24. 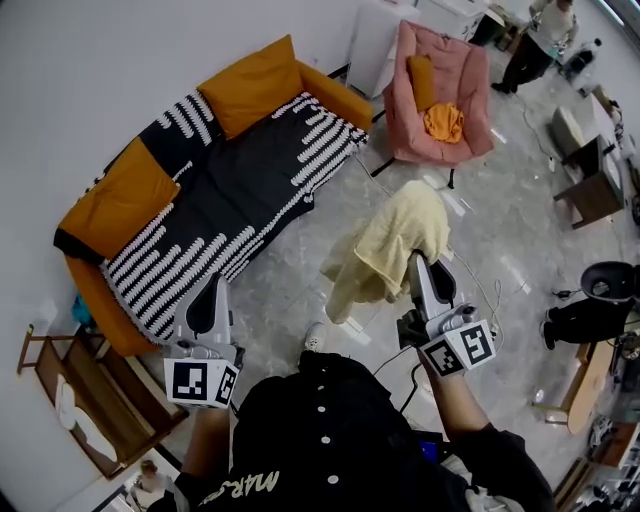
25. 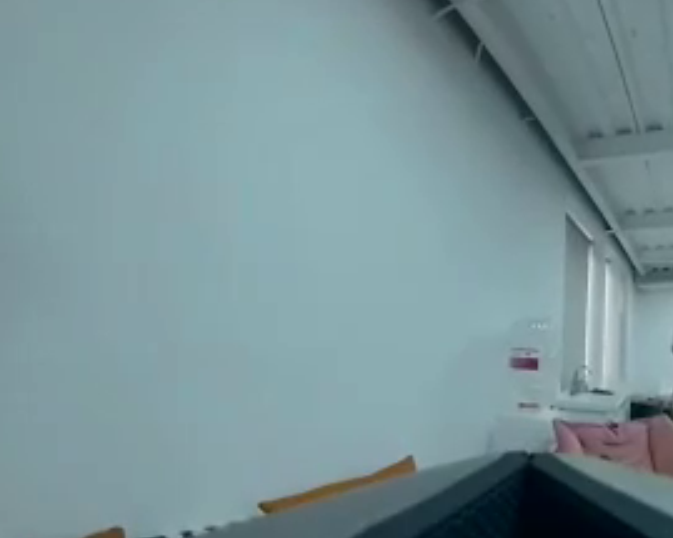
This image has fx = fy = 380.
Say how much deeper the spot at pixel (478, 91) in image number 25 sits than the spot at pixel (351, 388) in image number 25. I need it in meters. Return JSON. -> {"estimate_m": 0.61}
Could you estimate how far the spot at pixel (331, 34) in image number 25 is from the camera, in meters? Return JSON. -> {"estimate_m": 1.23}
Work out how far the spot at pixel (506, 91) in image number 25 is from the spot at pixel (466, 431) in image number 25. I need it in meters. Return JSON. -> {"estimate_m": 1.99}
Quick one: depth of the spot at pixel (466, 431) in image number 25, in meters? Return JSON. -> {"estimate_m": 1.61}
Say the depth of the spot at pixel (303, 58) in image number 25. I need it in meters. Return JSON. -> {"estimate_m": 1.16}
